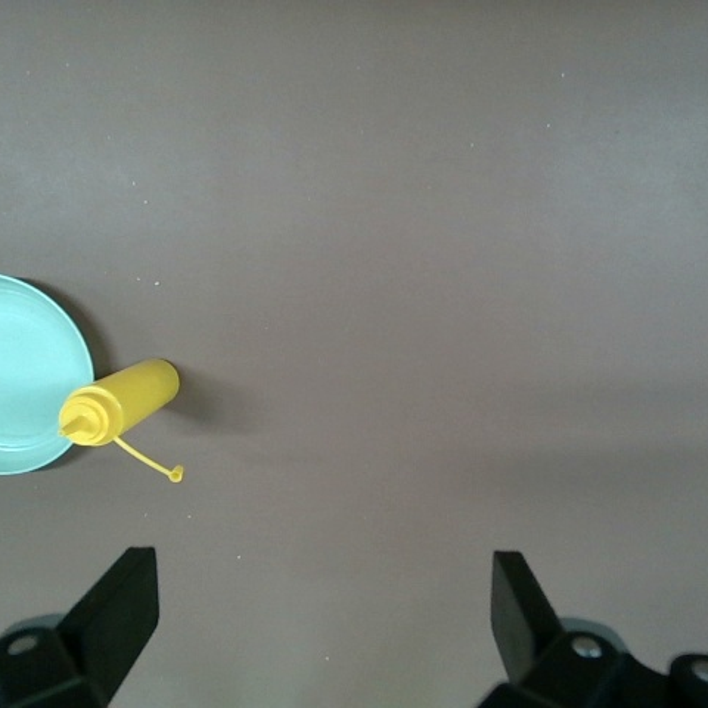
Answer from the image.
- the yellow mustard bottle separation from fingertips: 0.326 m.
